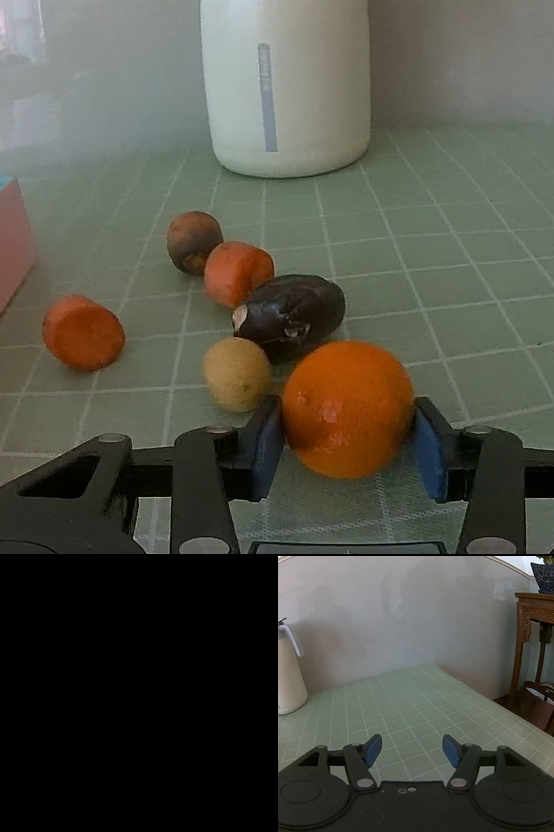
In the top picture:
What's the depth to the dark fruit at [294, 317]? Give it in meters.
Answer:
Approximately 0.18 meters
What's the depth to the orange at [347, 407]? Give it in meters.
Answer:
Approximately 0.12 meters
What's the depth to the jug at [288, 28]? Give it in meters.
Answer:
Approximately 0.28 meters
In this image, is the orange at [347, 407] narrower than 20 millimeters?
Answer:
No
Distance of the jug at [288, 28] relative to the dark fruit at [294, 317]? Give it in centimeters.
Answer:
Approximately 21 centimeters
